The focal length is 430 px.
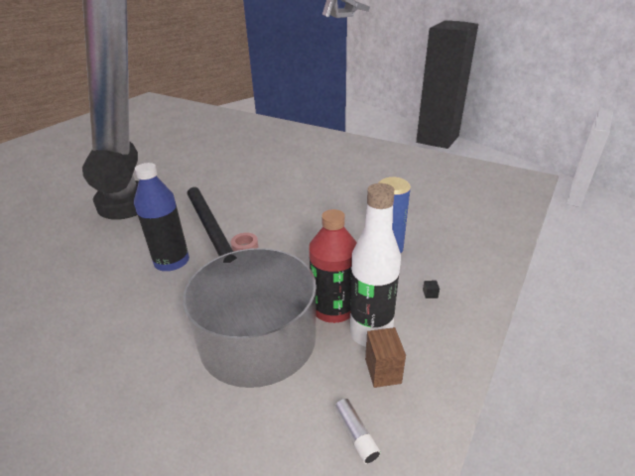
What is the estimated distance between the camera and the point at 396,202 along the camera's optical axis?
26.78 inches

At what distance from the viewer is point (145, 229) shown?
2.261 ft

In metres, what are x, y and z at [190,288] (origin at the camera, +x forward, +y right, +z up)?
(0.565, -0.168, -0.066)

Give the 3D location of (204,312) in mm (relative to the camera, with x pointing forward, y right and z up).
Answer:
(615, -161, -107)

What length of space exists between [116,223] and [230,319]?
38.6 centimetres

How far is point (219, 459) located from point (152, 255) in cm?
37.3

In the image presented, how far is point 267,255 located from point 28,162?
0.857 m

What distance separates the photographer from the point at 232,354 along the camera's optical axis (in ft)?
1.655

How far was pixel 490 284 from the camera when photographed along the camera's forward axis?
0.688 metres

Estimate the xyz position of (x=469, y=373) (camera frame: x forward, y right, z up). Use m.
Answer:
(0.552, 0.196, -0.174)

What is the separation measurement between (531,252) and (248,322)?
501 mm

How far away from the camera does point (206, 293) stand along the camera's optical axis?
0.610 metres

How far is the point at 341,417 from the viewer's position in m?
0.490

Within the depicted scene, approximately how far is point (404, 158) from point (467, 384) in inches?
25.86

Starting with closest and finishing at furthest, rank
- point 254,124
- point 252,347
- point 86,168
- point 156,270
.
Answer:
1. point 252,347
2. point 156,270
3. point 86,168
4. point 254,124

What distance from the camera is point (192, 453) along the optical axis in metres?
0.476

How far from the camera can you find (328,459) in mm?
467

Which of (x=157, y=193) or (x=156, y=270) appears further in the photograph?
(x=156, y=270)

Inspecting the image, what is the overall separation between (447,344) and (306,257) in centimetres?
28.3

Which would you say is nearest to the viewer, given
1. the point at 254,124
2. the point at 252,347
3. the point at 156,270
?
the point at 252,347

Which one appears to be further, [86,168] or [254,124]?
[254,124]

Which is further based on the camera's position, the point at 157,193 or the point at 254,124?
the point at 254,124

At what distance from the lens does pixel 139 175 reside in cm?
64.6
